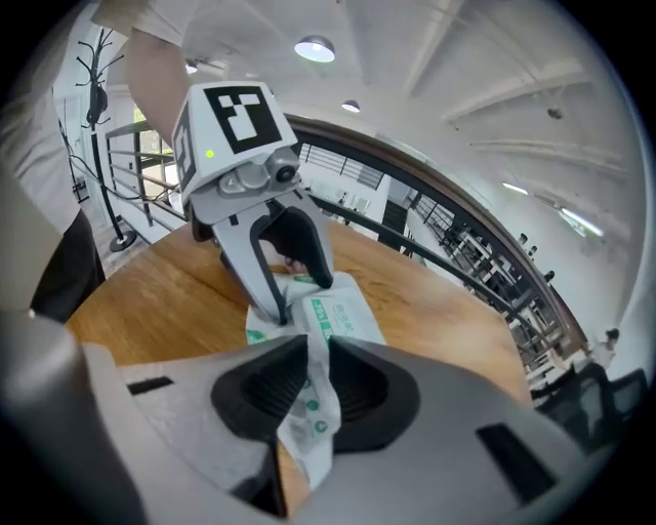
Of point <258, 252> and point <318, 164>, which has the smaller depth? point <258, 252>
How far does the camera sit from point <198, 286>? about 15.3 centimeters
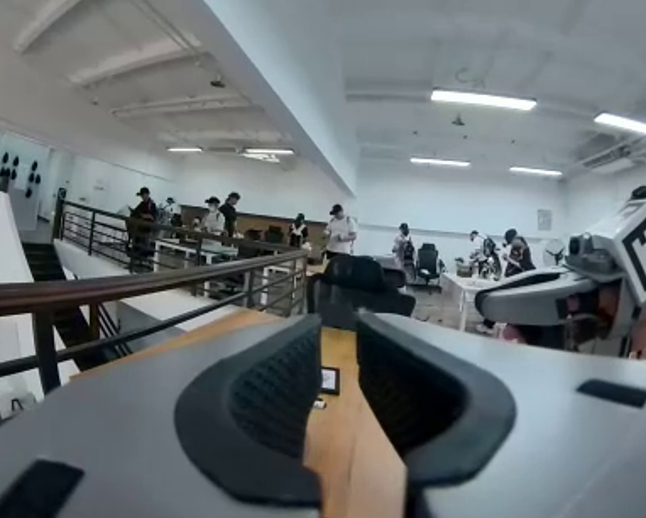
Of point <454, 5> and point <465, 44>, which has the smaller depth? point <454, 5>
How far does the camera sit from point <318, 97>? about 235.7 centimeters
